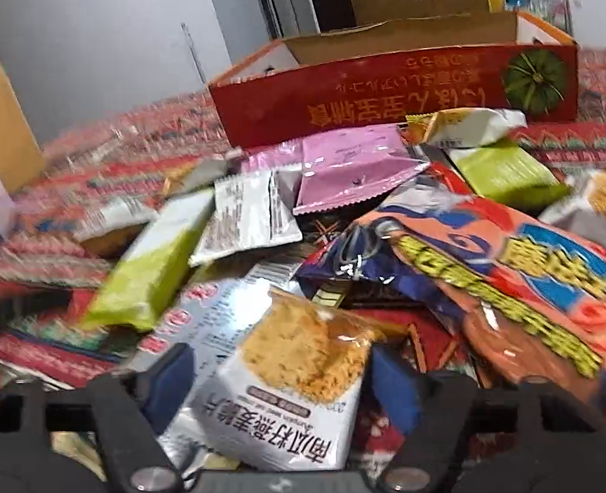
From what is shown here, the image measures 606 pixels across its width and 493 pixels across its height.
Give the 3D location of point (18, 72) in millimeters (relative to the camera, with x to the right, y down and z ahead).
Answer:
(-2604, -1624, 3124)

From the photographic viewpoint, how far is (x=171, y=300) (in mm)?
235

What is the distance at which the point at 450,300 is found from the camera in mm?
148

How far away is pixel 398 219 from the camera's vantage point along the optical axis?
0.182 m

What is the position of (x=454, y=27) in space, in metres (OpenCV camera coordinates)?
(0.197, -0.281, 0.484)

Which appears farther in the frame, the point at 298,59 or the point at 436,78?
the point at 298,59

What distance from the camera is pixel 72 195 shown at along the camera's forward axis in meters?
0.450

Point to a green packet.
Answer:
(153,272)

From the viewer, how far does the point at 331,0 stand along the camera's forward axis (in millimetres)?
4249

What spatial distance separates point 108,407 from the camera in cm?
7.5

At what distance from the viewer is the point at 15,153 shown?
0.537 m

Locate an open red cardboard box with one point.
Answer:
(397, 92)

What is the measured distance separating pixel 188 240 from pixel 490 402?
208 millimetres

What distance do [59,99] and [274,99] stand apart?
3712mm

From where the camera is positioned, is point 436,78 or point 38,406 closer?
point 38,406

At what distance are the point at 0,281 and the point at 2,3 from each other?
13.152ft

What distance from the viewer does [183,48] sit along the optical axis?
8.917ft

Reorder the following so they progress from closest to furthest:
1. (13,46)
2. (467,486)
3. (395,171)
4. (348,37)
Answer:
(467,486), (395,171), (348,37), (13,46)

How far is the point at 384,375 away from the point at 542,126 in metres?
0.304
